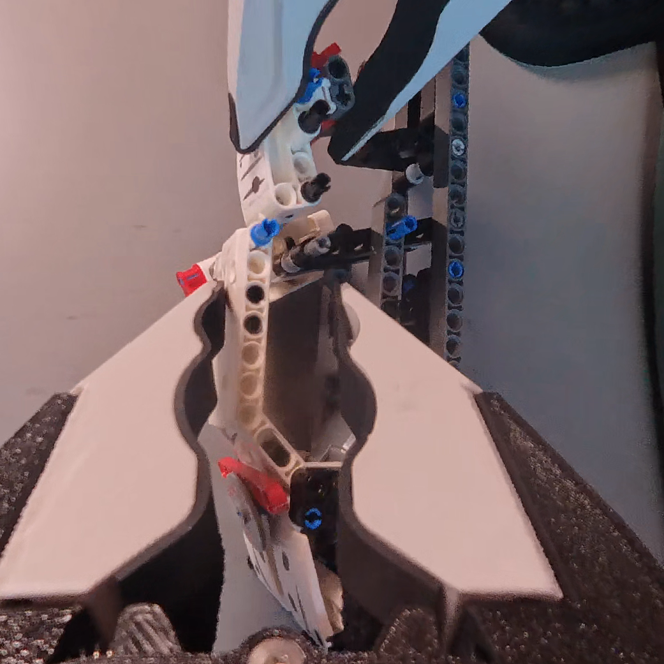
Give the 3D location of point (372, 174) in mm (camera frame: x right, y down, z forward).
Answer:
(17, -71, 236)

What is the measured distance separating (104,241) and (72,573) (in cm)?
15.2

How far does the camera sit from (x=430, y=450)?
8.5 centimetres

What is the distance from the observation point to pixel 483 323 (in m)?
0.241

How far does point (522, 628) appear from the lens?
2.41 inches

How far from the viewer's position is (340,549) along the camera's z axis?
78mm

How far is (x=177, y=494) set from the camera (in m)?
0.073

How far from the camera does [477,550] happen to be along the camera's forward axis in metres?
0.069

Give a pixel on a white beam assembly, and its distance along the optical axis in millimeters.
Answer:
(250, 350), 134 millimeters

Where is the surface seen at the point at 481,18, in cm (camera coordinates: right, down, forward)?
(3.6, -7.7, 13.2)

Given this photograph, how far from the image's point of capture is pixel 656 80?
31.5cm

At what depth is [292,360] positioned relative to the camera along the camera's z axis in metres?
0.149
